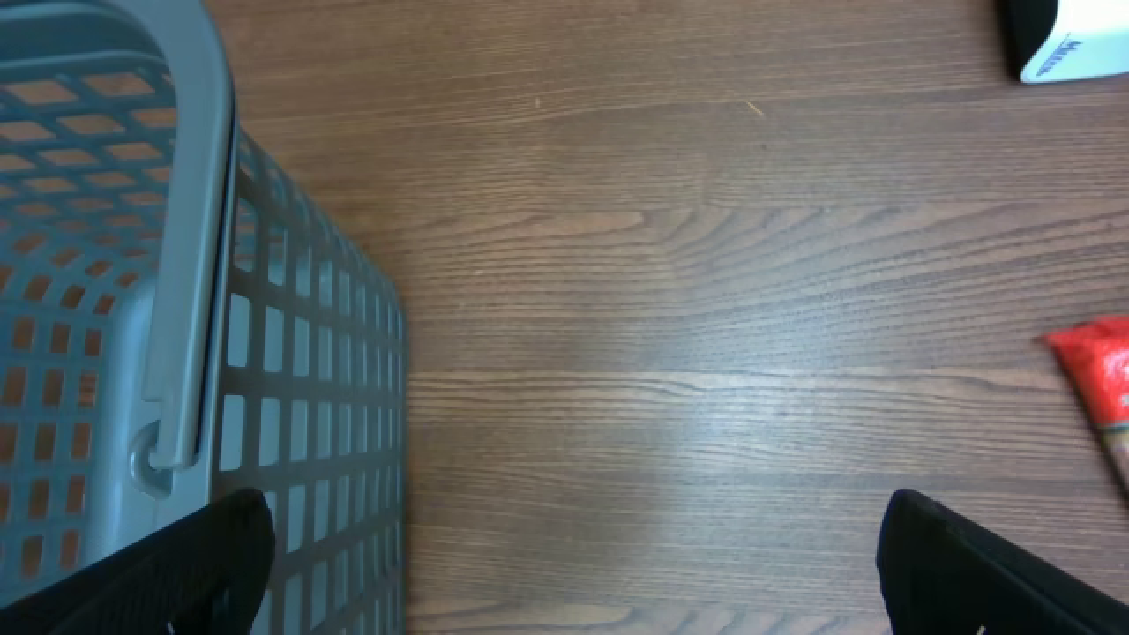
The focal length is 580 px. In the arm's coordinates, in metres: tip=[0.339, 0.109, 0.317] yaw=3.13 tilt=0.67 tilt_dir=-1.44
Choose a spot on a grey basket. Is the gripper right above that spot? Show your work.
Grey basket: pixel (205, 360)
Spot straight below the gripper: (614, 457)
Offset right in the image: about -0.107 m
Offset up in the image: about 0.034 m
Image right, in the arm's axes = (cos(yaw), sin(yaw)) = (cos(3.13), sin(3.13)) = (-1.000, 0.012)
Image up, in the arm's axes = (-sin(yaw), cos(yaw)) = (-0.012, -1.000)
Move = offset right * image right + offset up * image up = -0.107 * (-1.000, 0.012) + 0.034 * (-0.012, -1.000) = (0.107, -0.035) m
Goal = tip + move = (0.339, 0.109) + (0.107, -0.035) = (0.446, 0.074) m
Distance to move = sqrt(0.107^2 + (-0.035)^2) = 0.113 m
Lined up (within 0.02 m)? 0.113 >= 0.02, so no
